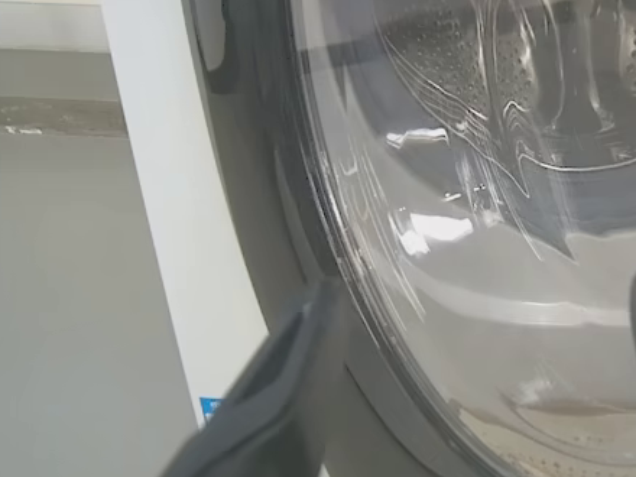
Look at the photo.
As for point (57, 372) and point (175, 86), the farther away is point (57, 372).
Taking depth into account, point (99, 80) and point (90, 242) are 39.7 cm apart.
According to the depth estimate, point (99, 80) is 133.4 cm from the camera.
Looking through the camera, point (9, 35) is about 142.0 cm away.
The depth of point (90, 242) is 105.6 cm.
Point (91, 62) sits 139.1 cm from the camera.
